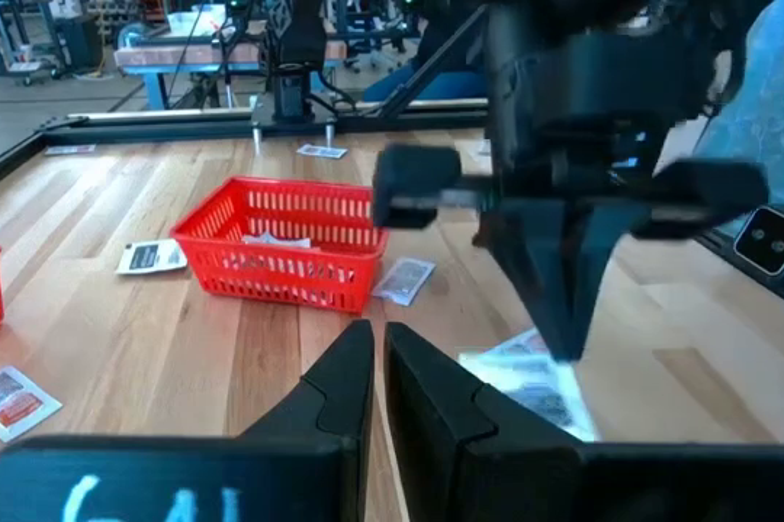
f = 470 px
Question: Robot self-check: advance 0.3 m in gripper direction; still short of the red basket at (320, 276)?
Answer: No.

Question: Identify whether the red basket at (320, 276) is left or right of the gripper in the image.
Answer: left

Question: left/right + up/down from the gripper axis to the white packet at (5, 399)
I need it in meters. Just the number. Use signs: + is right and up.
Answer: [-0.213, -0.116]

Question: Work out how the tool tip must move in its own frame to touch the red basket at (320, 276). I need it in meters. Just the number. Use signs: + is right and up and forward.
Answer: [-0.026, -0.061, 0.202]

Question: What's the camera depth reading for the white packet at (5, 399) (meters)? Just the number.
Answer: 0.279

